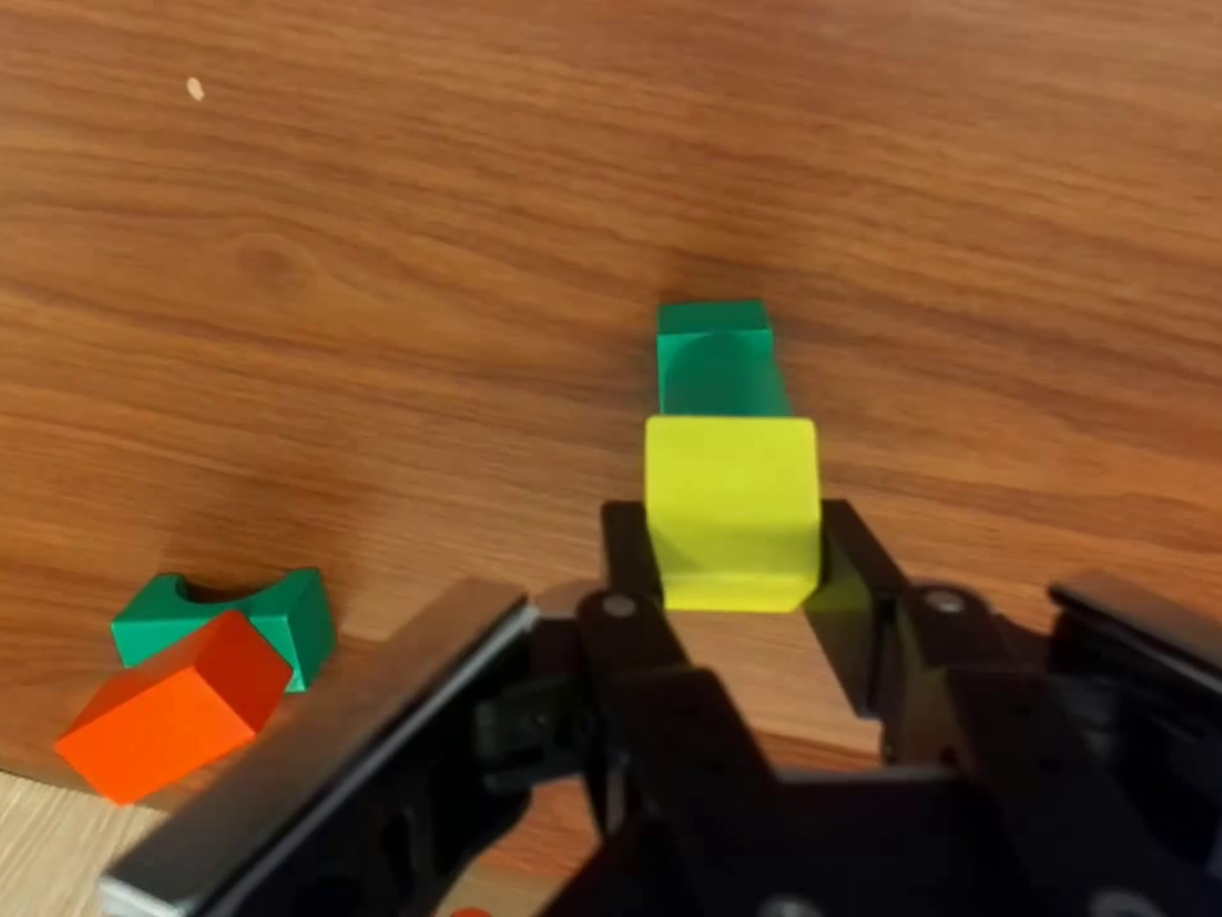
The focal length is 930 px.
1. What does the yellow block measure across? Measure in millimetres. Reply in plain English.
My estimate is 30 millimetres.
